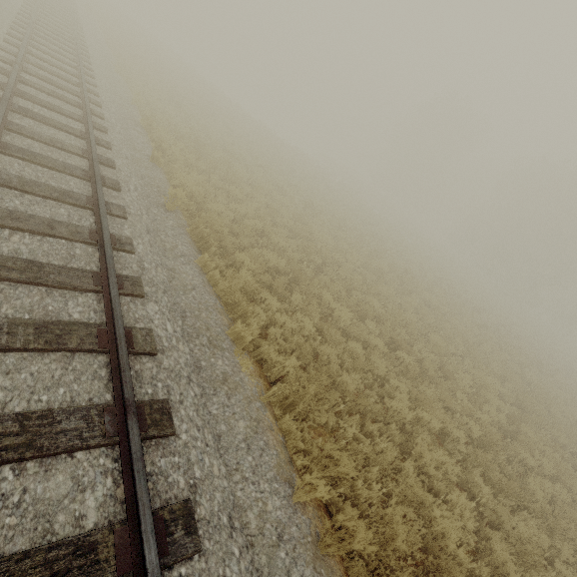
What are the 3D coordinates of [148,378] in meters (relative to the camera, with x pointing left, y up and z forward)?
(1.66, -1.07, 3.77)

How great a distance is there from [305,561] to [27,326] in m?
3.85

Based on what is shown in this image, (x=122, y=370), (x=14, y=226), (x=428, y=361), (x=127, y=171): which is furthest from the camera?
(x=428, y=361)

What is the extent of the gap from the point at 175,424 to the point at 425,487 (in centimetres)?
473

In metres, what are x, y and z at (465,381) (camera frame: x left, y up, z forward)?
(-5.49, -2.90, 9.85)

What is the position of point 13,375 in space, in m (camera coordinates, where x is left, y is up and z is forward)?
(2.60, -0.83, 3.02)

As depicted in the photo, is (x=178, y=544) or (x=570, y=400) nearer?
(x=178, y=544)

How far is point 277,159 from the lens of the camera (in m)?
22.5

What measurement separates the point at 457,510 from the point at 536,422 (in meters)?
8.60

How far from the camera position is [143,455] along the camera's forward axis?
289cm

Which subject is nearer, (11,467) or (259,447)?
(11,467)

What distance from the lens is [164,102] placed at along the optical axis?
16989mm

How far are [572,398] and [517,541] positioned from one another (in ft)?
52.0

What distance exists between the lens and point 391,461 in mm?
5837

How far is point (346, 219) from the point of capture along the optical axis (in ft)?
65.7

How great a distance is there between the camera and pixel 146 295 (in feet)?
15.8

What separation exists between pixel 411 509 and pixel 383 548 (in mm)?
951

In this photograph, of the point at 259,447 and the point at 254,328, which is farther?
the point at 254,328

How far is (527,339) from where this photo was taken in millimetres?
23870

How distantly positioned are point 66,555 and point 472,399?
10643 mm

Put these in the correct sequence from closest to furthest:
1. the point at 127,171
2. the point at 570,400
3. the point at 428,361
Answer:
the point at 127,171 < the point at 428,361 < the point at 570,400
